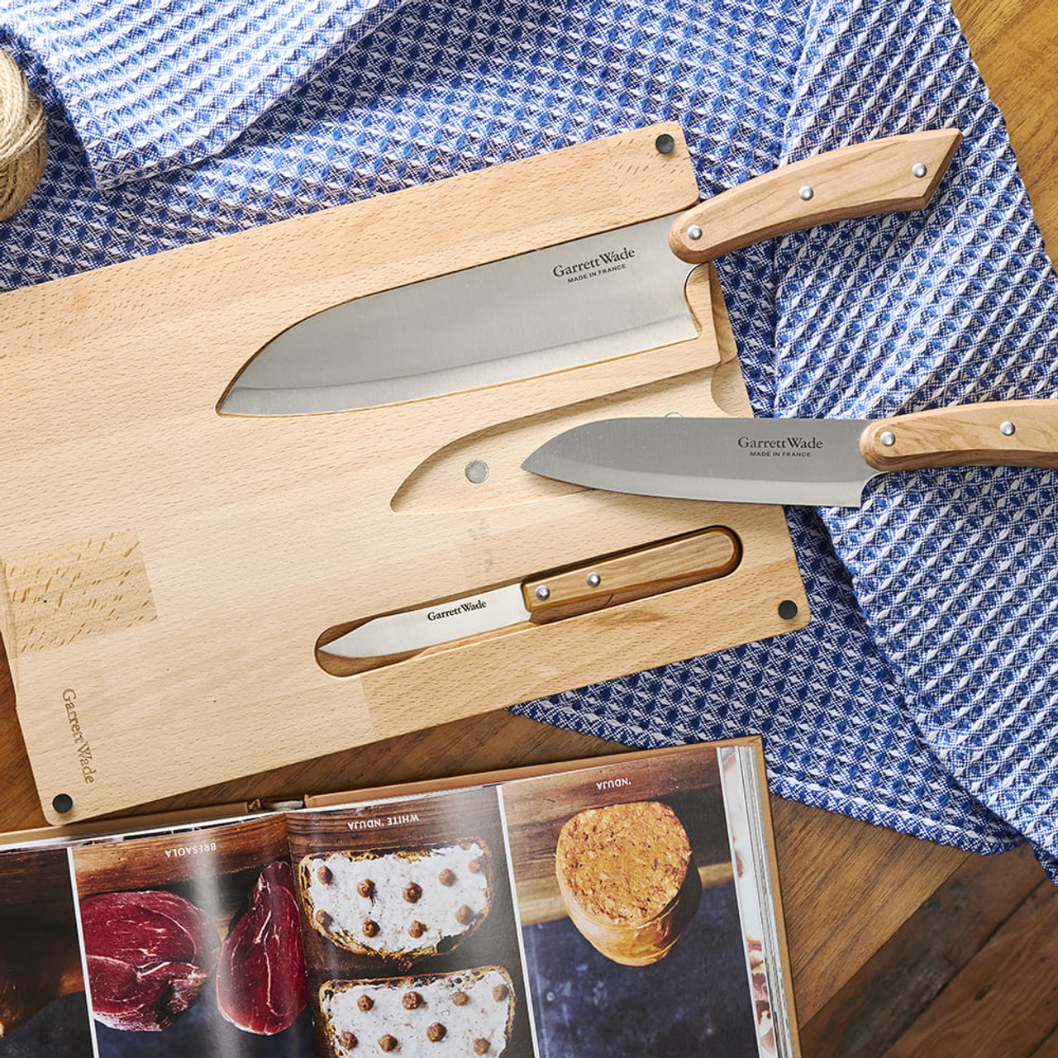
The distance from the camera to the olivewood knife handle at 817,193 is 25 inches.
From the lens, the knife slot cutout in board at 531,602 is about 25 inches away.
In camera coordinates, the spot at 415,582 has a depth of 25 inches.
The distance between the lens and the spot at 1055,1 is 27 inches.
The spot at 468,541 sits 25 inches from the camera.
